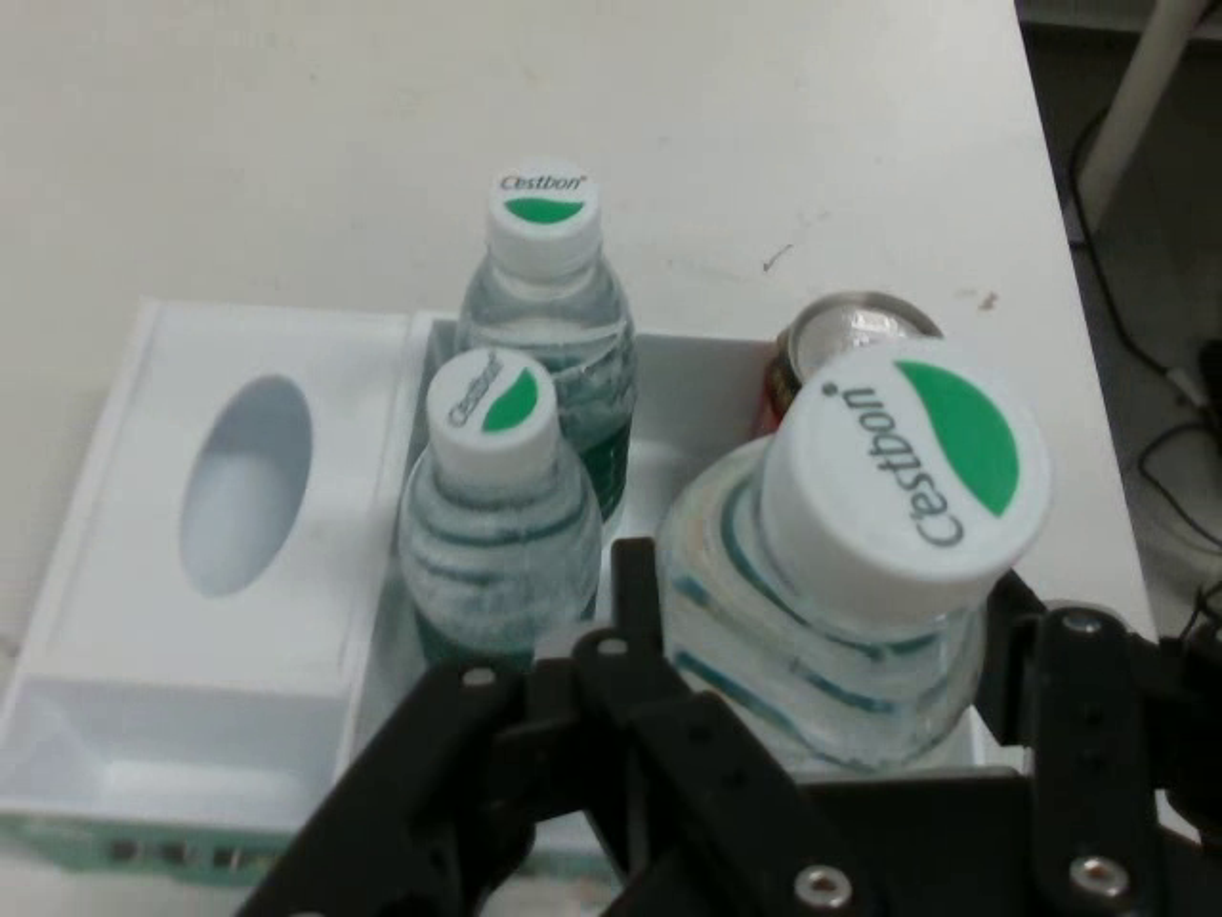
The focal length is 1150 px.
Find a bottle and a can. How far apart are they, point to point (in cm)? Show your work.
Bottle: at (499, 514), depth ≈ 30.0 cm
Can: at (842, 323), depth ≈ 39.1 cm
Gap in the image plane ≈ 12.3 cm
Depth gap = 39.1 - 30.0 = 9.1 cm
Distance = √(gap in the image plane² + depth gap²) = √(12.3² + 9.1²) = 15.3 cm
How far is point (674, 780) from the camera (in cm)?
10.9
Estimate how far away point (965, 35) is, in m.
0.66
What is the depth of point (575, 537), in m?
0.32
